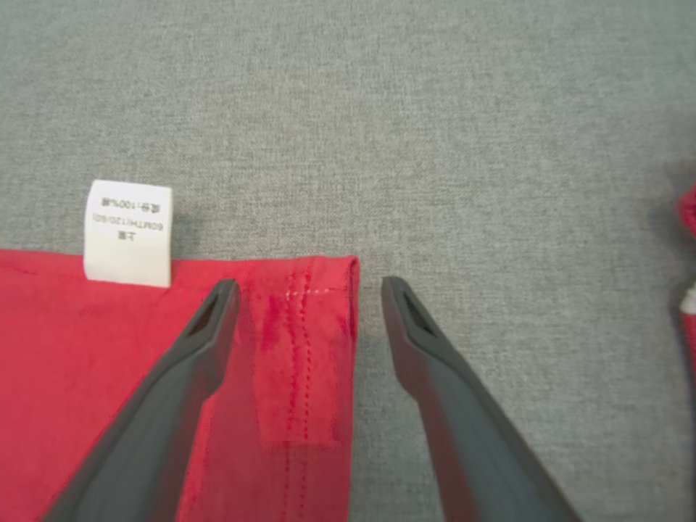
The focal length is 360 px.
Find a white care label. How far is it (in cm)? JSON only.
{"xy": [130, 207], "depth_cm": 10.3}
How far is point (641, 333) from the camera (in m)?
0.10
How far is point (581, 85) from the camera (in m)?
0.13
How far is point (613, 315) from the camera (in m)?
0.10
